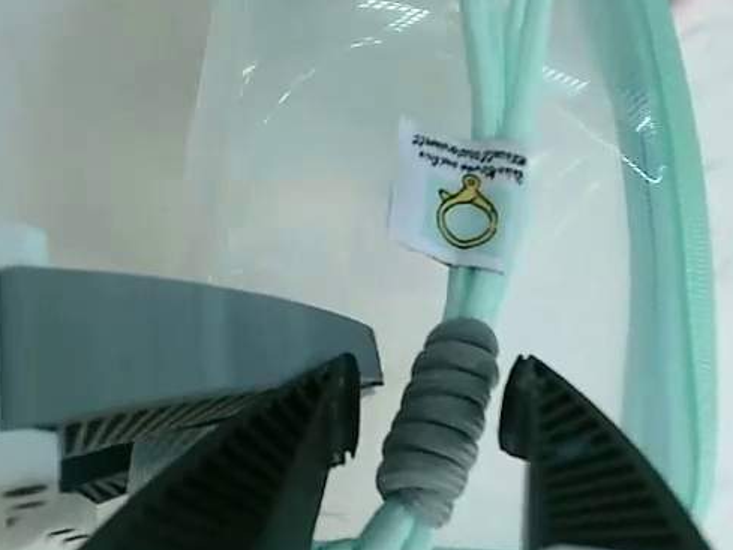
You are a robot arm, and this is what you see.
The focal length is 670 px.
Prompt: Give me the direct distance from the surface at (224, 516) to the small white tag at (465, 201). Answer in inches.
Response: My estimate is 3.3 inches.

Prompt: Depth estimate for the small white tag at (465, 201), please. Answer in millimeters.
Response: I'd say 147 millimeters.

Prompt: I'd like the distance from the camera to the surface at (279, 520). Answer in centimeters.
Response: The depth is 9.8 centimeters.

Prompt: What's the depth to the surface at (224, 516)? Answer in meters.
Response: The surface at (224, 516) sits about 0.092 meters away.

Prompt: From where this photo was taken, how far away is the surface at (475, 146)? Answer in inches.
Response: 5.9 inches or so.

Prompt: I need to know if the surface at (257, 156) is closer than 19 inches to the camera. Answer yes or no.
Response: yes

